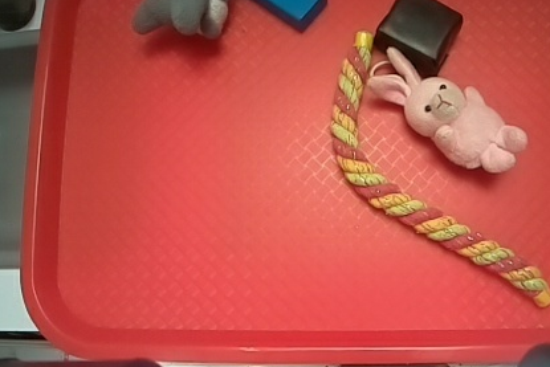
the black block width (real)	48 mm
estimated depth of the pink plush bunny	265 mm
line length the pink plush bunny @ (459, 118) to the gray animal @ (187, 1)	180 mm
